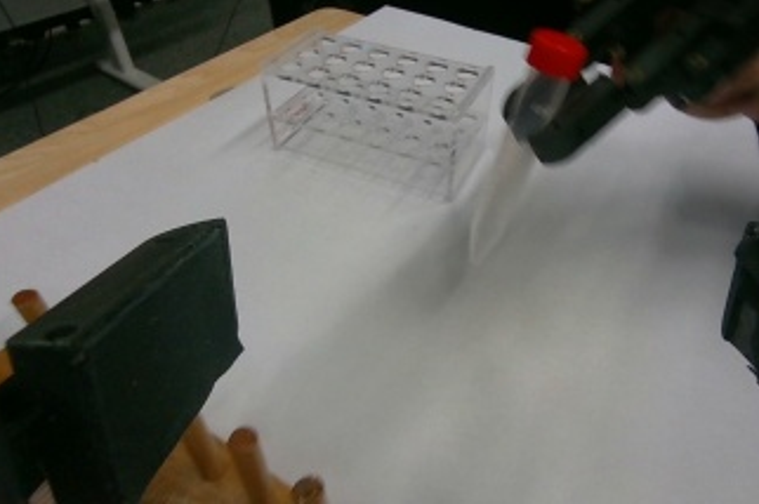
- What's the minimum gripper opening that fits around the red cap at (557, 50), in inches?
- The red cap at (557, 50): about 0.8 in.
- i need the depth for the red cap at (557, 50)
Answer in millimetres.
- It's roughly 188 mm from the lens.
